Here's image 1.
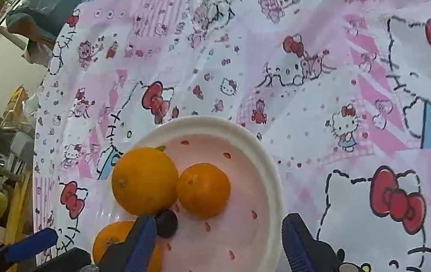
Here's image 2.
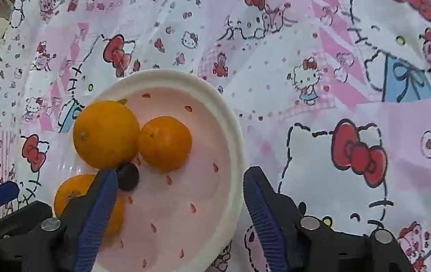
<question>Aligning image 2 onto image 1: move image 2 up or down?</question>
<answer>down</answer>
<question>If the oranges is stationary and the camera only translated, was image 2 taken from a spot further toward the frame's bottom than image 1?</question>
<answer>yes</answer>
